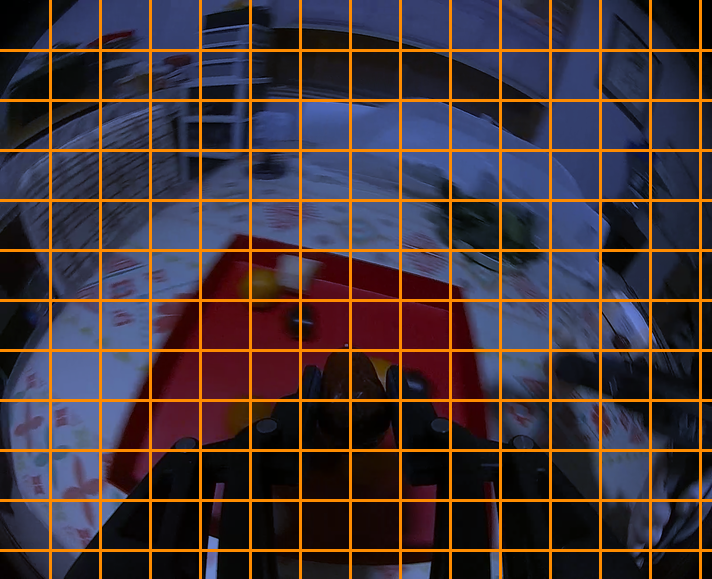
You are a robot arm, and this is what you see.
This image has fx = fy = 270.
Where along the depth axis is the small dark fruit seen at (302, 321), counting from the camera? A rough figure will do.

approximately 0.20 m

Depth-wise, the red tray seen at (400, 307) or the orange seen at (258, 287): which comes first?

the orange

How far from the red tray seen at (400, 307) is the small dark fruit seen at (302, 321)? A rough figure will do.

approximately 0.11 m

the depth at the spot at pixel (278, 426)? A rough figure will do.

approximately 0.08 m

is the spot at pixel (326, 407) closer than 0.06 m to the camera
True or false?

false

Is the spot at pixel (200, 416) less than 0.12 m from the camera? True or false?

false

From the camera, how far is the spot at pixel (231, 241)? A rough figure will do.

approximately 0.23 m

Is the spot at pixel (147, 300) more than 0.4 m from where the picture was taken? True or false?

false

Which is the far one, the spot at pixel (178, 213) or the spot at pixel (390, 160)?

the spot at pixel (390, 160)

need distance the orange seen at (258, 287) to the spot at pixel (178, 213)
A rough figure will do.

approximately 0.22 m

